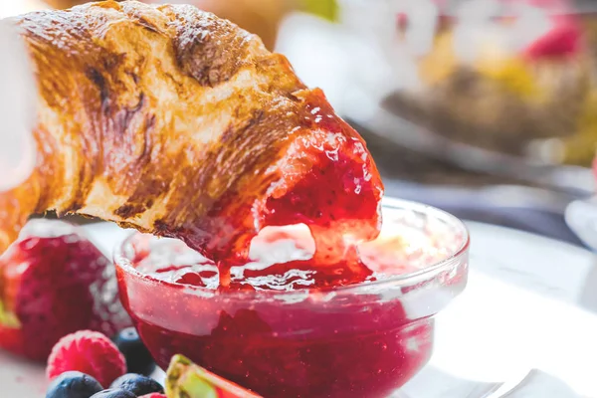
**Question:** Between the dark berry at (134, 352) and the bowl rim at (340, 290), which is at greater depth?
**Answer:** The dark berry

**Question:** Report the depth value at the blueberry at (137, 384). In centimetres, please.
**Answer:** 26.3 centimetres

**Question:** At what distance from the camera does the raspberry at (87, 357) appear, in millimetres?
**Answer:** 274 millimetres

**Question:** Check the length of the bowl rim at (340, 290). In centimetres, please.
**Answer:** 7.9 centimetres

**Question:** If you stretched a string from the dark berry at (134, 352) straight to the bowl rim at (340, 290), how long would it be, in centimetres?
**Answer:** 7.1 centimetres

